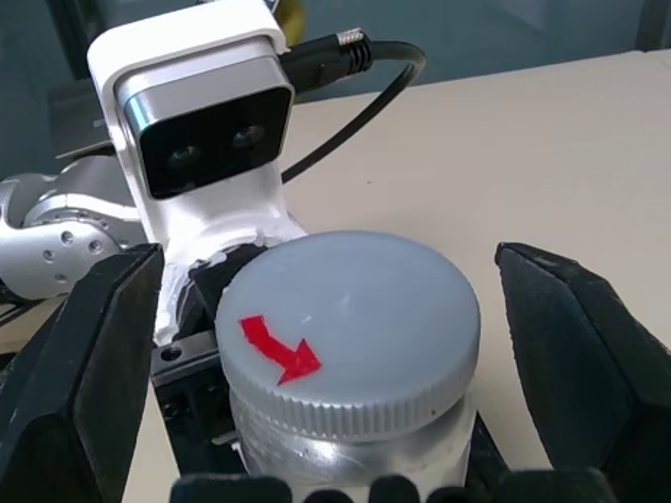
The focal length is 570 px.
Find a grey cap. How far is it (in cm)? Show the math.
Pixel: (349, 329)
Endpoints: (217, 335), (478, 335)
Size in the image = 478 − 217 = 261 px
Actual size ≈ 5.1 cm
Depth = focal length × actual size / size in the image = 570 × 5.1 / 261 = 11.1 cm
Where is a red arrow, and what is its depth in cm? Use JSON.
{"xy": [298, 362], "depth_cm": 10.5}
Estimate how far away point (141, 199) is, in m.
0.186
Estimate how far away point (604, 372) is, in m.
0.083
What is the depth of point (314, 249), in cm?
13.3
